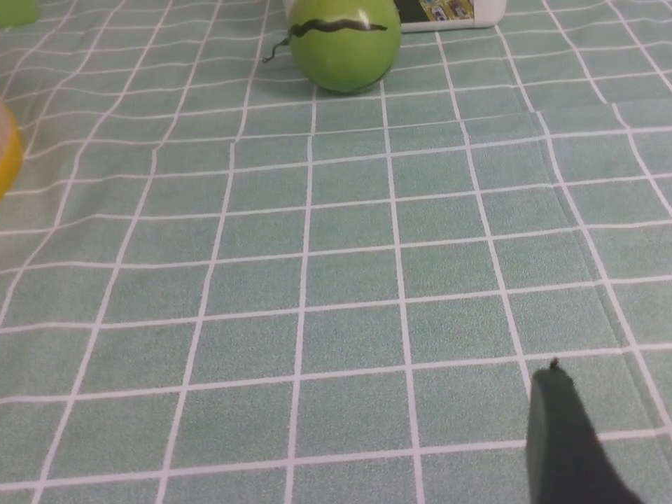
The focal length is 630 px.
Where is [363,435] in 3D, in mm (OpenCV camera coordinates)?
(11, 72, 248)

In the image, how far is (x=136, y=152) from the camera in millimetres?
426

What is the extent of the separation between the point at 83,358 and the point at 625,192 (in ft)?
0.93

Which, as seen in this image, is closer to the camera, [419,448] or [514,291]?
[419,448]

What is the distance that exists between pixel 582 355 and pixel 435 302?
0.227ft

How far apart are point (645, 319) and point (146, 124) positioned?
0.34 metres

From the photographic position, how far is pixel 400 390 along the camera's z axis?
26.0 cm

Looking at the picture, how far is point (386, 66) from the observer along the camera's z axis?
43.5cm

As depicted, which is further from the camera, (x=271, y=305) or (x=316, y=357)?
(x=271, y=305)

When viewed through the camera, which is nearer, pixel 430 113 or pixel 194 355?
pixel 194 355

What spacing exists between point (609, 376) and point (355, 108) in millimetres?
252

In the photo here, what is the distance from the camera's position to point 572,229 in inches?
12.36

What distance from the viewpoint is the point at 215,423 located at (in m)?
0.26

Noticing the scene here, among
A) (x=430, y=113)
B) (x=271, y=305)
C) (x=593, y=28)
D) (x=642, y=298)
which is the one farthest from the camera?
(x=593, y=28)

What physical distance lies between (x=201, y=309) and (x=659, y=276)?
216mm

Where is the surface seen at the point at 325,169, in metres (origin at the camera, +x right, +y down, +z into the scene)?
(-0.006, -0.050, 0.382)

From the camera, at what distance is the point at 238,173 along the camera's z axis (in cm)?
39.2

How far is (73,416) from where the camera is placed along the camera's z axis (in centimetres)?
27.8

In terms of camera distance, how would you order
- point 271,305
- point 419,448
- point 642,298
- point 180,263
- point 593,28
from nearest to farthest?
point 419,448 → point 642,298 → point 271,305 → point 180,263 → point 593,28

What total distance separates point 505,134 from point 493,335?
159 mm

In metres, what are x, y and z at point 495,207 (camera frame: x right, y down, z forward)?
(0.086, -0.024, 0.335)

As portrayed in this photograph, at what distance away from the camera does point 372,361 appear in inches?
10.76

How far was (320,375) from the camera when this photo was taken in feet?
0.89
